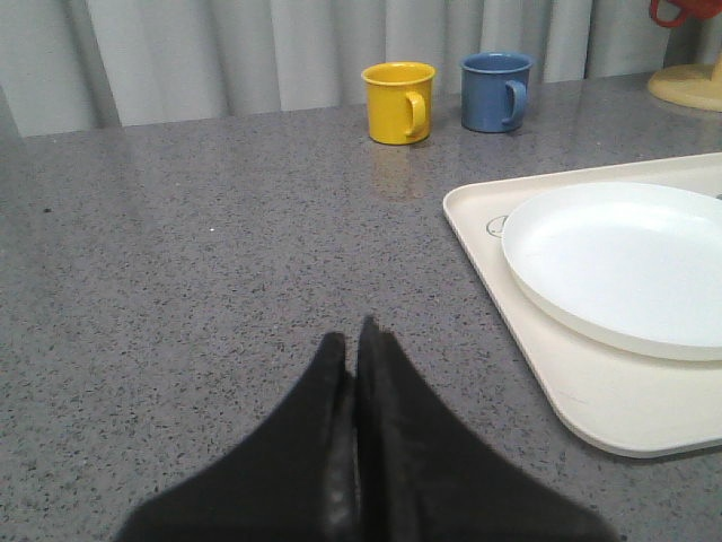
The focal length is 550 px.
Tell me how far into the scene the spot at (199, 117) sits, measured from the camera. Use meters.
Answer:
0.682 m.
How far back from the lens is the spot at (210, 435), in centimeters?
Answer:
28.0 cm.
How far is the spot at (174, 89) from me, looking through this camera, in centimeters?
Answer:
66.2 cm.
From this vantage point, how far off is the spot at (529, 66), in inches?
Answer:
22.5 in.
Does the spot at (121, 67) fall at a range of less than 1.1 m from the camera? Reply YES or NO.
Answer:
YES.
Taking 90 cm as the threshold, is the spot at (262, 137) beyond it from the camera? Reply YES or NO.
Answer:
NO.
